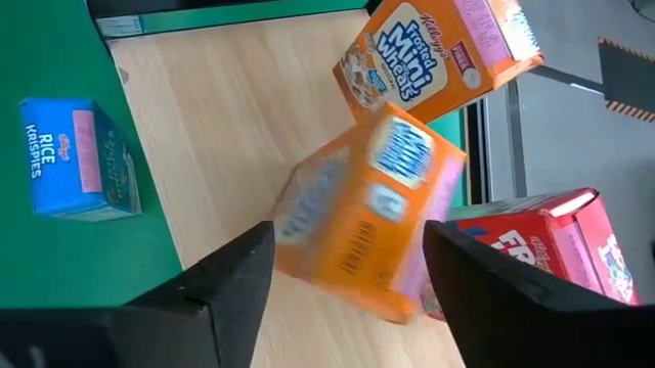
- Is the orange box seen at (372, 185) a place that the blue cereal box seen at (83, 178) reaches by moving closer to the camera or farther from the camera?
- Closer
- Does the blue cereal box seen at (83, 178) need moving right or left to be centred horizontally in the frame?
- Right
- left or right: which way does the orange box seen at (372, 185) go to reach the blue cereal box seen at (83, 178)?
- Left
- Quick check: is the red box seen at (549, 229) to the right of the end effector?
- Yes
